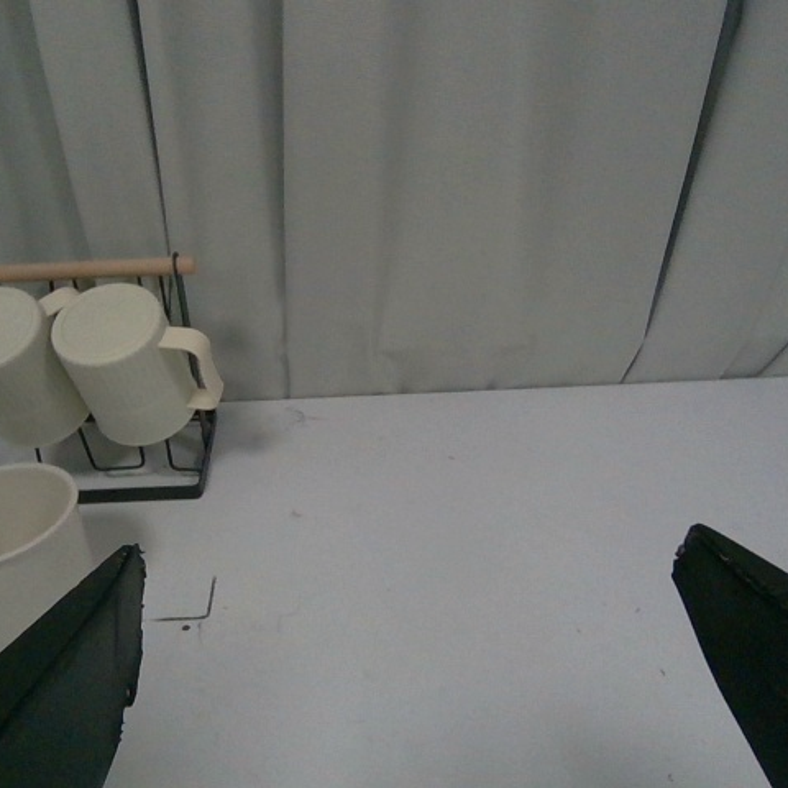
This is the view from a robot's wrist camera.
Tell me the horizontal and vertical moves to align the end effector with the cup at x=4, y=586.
18.8 centimetres to the left; 19.7 centimetres down

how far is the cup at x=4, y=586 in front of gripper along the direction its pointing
18.1 centimetres

